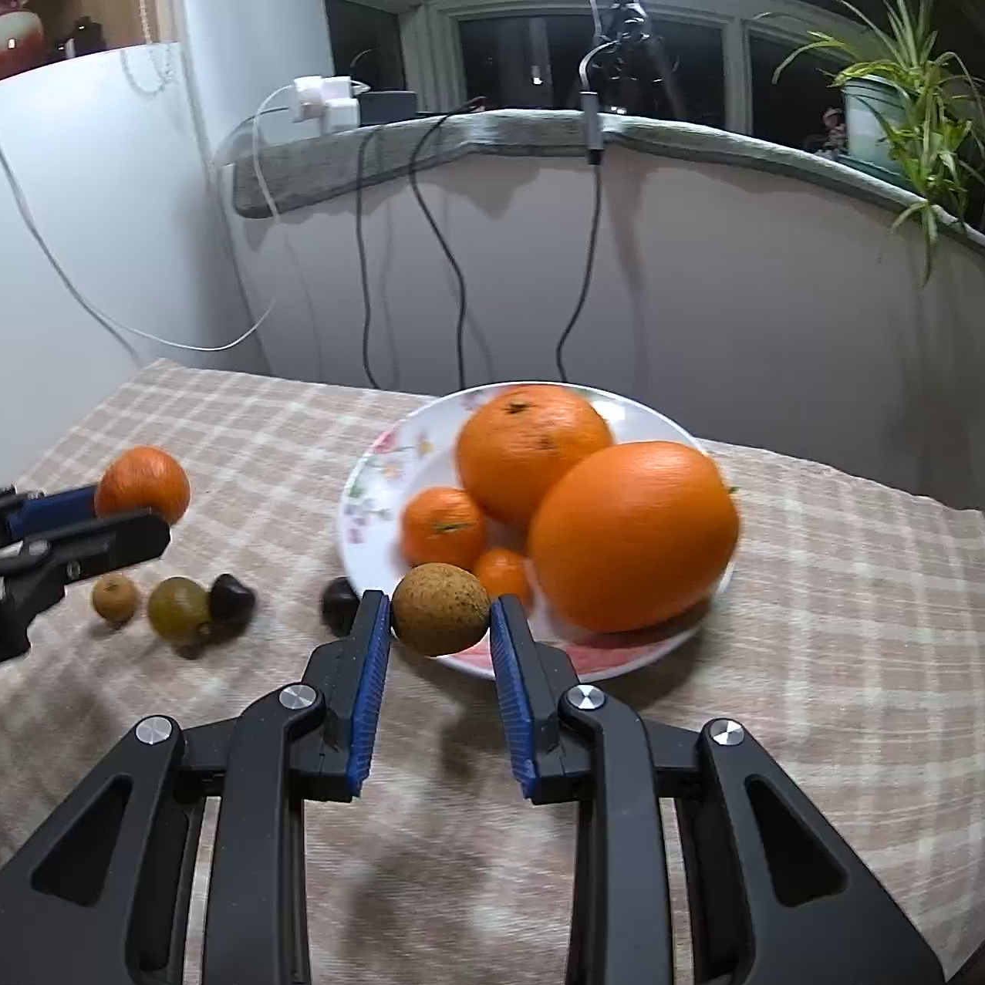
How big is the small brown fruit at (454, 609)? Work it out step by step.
Actual span ≈ 2.5 cm
Opposite edges: (392, 609), (489, 609)
Span in pixels = 489 - 392 = 97 px
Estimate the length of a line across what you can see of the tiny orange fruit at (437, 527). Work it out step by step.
Actual span ≈ 3.5 cm
Opposite edges: (401, 524), (484, 531)
Span in pixels = √((484 - 401)² + (531 - 524)²) = 83 px
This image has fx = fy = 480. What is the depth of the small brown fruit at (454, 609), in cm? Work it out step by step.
Distance = focal length × actual span / span in pixels = 480 × 2.5 / 97 = 12.4 cm
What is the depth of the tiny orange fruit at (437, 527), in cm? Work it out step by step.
Distance = focal length × actual span / span in pixels = 480 × 3.5 / 83 = 20.2 cm
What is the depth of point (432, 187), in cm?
38.9
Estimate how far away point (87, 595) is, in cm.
22.3
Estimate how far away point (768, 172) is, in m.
0.247
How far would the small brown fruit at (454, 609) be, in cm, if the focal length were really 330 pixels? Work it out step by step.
Distance = focal length × actual span / span in pixels = 330 × 2.5 / 97 = 8.5 cm
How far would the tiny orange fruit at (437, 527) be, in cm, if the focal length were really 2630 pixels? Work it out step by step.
Distance = focal length × actual span / span in pixels = 2630 × 3.5 / 83 = 110.9 cm
